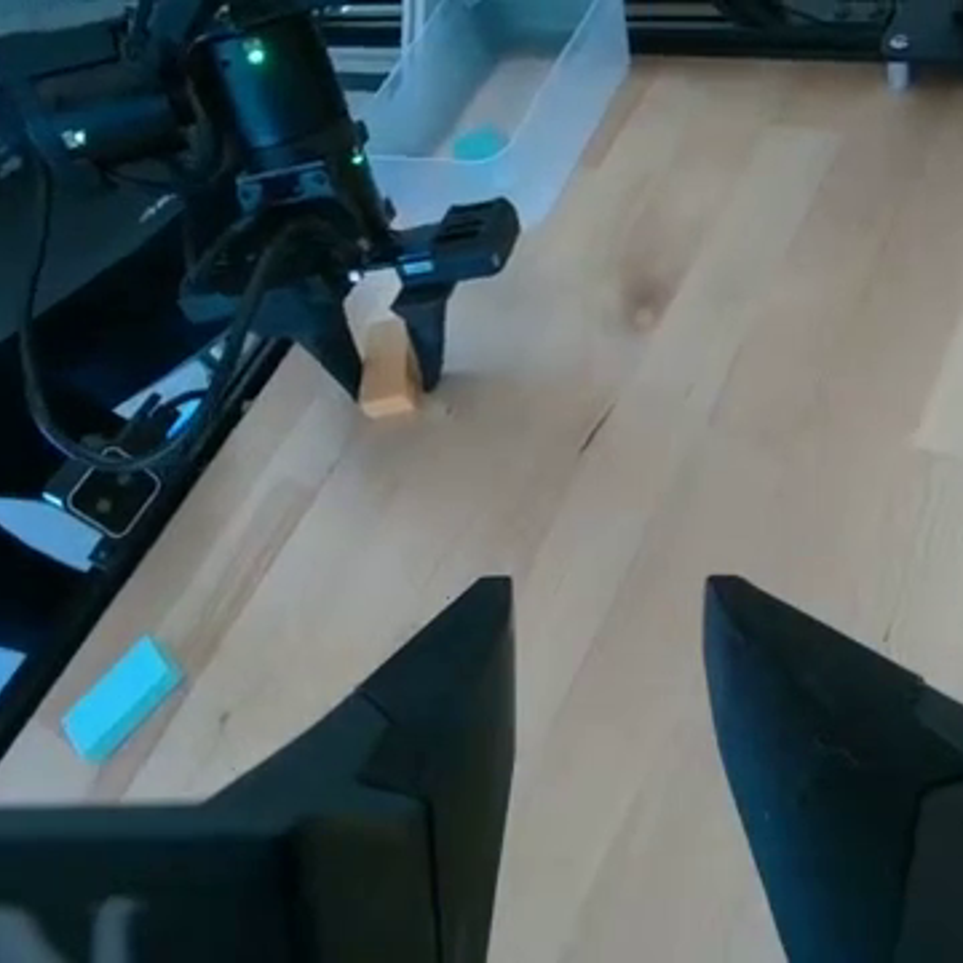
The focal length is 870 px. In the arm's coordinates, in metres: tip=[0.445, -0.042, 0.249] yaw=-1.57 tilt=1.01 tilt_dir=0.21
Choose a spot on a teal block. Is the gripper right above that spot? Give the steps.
Teal block: pixel (116, 707)
Where the gripper would land: (786, 918)
Offset right in the picture ≈ -0.318 m
Offset up in the picture ≈ 0.111 m
Picture right, in the arm's axes = (cos(yaw), sin(yaw)) = (cos(-1.57), sin(-1.57)) = (0.001, -1.000)
Picture up, in the arm's axes = (-sin(yaw), cos(yaw)) = (1.000, 0.001)
Move = offset right × picture right + offset up × picture up = -0.318 × (0.001, -1.000) + 0.111 × (1.000, 0.001) = (0.111, 0.318) m
Target = tip + move = (0.445, -0.042) + (0.111, 0.318) = (0.556, 0.276) m
Distance to move = √(0.111² + 0.318²) = 0.337 m
Lined up (within 0.02 m)? 0.337 ≥ 0.02, so no
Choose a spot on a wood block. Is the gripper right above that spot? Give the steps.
Wood block: pixel (389, 391)
Where the gripper would land: (786, 918)
Offset right in the picture ≈ -0.167 m
Offset up in the picture ≈ 0.266 m
Picture right, in the arm's axes = (cos(yaw), sin(yaw)) = (cos(-1.57), sin(-1.57)) = (0.001, -1.000)
Picture up, in the arm's axes = (-sin(yaw), cos(yaw)) = (1.000, 0.001)
Move = offset right × picture right + offset up × picture up = -0.167 × (0.001, -1.000) + 0.266 × (1.000, 0.001) = (0.266, 0.167) m
Target = tip + move = (0.445, -0.042) + (0.266, 0.167) = (0.711, 0.125) m
Distance to move = √(0.266² + 0.167²) = 0.314 m
Lined up (within 0.02 m)? 0.314 ≥ 0.02, so no
